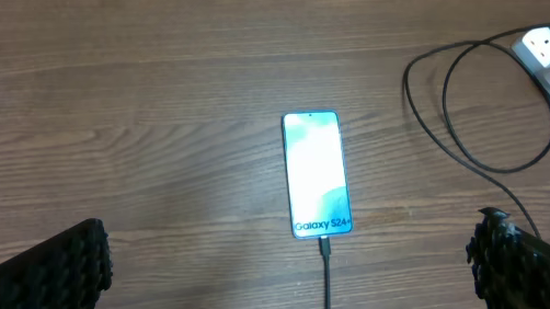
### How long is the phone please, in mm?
about 155 millimeters

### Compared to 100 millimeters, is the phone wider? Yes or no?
no

